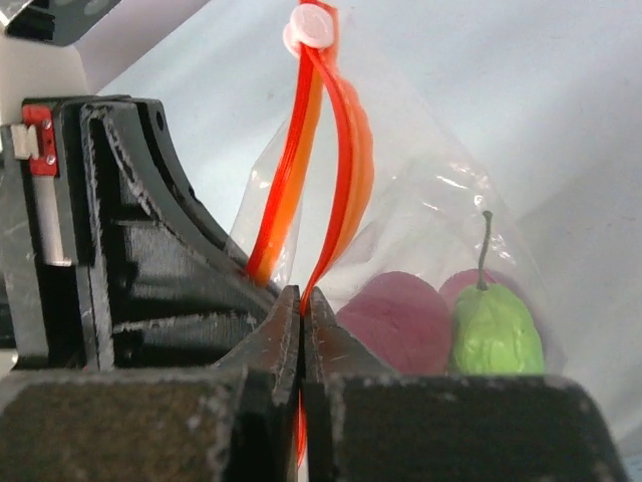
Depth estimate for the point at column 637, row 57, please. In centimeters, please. about 37.5 cm
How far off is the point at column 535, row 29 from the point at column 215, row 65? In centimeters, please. about 33.9 cm
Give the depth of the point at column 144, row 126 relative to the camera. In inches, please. about 5.9 in
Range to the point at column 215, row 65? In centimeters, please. about 50.5 cm
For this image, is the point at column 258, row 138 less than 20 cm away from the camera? no
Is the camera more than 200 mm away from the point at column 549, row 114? yes
